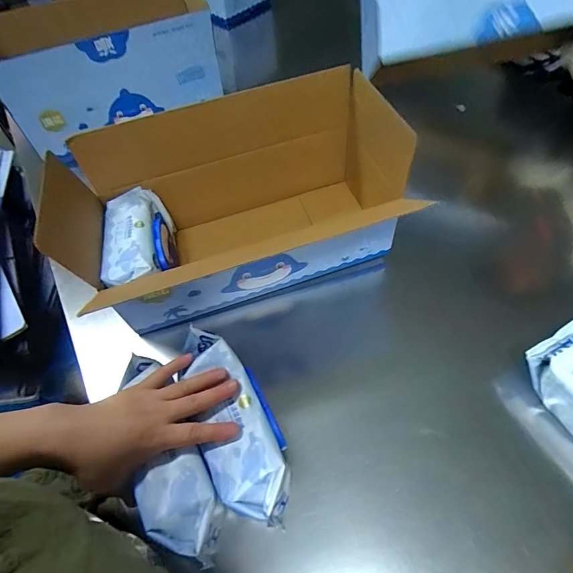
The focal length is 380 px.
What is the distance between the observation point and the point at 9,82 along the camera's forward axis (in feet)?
2.518

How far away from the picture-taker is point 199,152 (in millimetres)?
579

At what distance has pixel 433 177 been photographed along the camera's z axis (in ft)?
3.553

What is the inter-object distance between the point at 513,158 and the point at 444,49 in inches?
17.97

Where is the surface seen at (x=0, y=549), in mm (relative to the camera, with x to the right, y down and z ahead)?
(-158, 145, 210)

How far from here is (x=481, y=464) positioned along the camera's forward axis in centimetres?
44.7

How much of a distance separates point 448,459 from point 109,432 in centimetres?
37.3

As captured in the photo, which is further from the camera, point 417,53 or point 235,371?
point 417,53

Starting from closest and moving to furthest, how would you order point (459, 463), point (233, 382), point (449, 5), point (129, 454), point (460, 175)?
point (129, 454) → point (233, 382) → point (459, 463) → point (449, 5) → point (460, 175)

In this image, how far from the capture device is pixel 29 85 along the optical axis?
0.751 m

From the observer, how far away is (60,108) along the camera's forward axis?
0.796 m

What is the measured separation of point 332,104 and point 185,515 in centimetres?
55.8

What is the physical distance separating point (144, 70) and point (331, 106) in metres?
0.470

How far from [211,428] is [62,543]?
156mm

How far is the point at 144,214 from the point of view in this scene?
55.9 cm

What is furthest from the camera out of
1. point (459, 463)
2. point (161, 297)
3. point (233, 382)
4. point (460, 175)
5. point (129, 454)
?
point (460, 175)

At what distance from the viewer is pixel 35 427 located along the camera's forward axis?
0.334 metres

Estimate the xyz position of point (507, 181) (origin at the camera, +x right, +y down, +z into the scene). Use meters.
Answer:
(0.586, -0.278, 1.014)

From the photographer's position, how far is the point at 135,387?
1.289 ft

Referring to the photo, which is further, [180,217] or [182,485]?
[180,217]

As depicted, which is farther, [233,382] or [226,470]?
[233,382]

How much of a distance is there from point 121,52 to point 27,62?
0.175 meters

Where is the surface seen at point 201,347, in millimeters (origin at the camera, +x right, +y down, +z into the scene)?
(-101, 72, 453)
